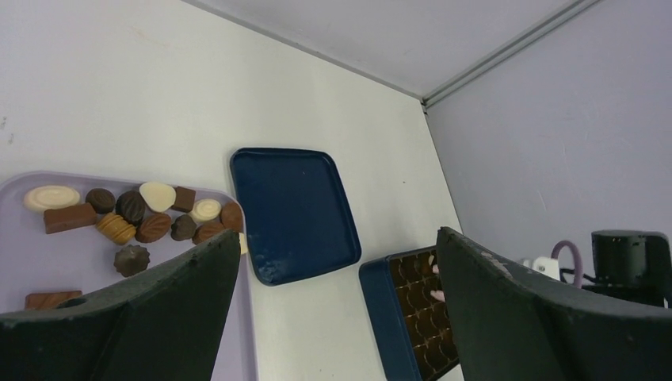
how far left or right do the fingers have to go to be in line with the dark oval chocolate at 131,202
20.3 cm left

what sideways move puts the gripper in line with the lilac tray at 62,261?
24.0 cm left

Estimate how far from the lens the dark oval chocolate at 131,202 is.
33.4 cm

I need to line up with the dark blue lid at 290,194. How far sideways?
7.0 cm left

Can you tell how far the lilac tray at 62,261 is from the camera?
29.3 cm

